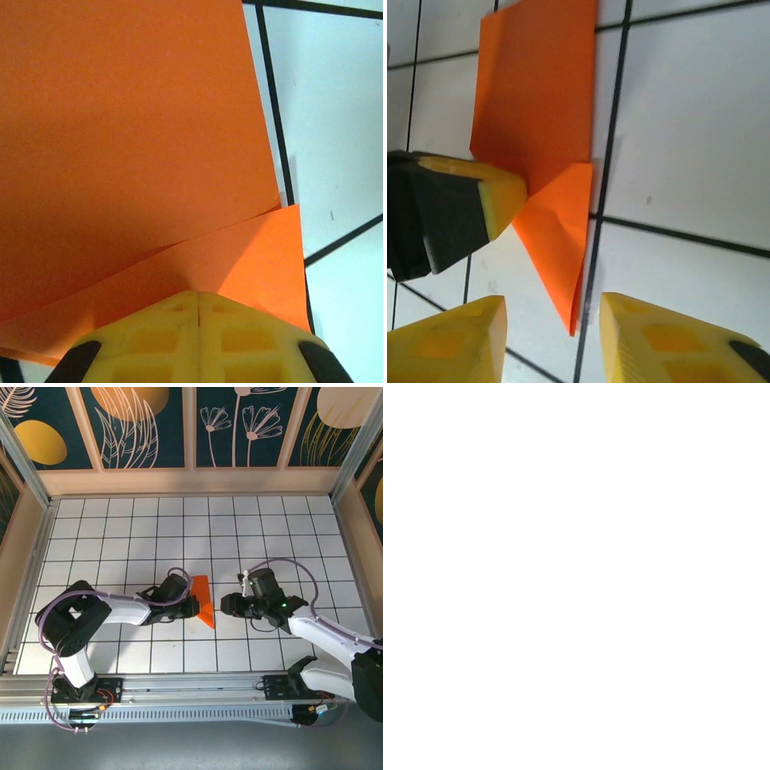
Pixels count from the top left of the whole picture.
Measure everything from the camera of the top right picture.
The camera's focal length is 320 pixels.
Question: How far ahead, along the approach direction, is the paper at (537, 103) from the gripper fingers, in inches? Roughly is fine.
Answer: Looks like 5 in.

